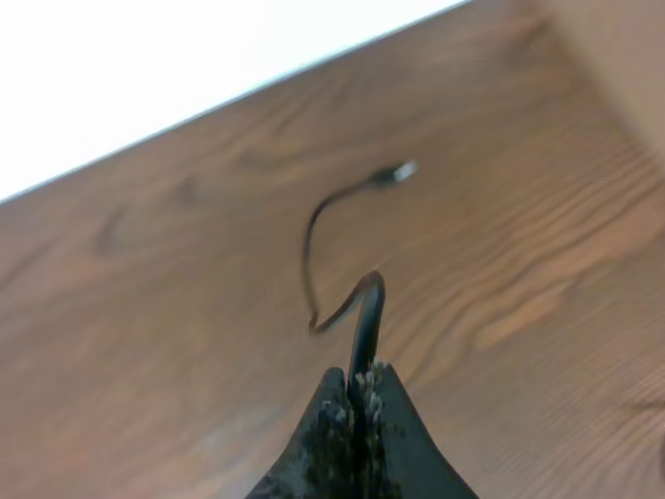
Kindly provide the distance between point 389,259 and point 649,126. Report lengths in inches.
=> Around 12.3 inches
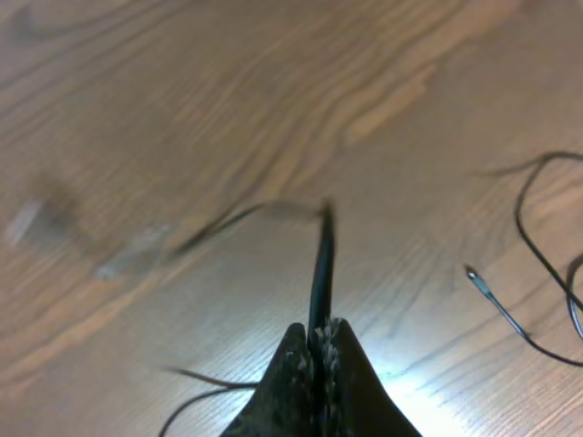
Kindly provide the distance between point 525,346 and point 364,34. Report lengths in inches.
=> Around 14.0 inches
